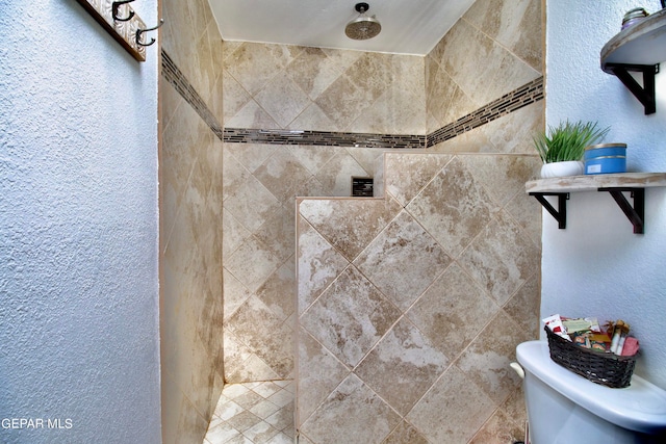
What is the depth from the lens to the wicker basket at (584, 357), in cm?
81.8
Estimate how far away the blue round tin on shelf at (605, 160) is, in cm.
85.8
